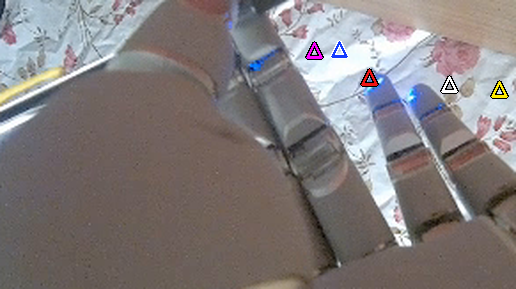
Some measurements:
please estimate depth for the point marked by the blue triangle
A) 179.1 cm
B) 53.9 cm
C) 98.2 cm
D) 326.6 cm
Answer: B)
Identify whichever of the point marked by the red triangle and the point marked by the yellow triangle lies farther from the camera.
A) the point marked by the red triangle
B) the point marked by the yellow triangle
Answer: A)
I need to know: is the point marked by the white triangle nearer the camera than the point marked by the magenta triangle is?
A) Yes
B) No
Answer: A)
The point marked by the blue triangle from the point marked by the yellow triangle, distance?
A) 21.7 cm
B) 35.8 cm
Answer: A)
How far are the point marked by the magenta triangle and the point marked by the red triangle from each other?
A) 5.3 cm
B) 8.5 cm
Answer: B)
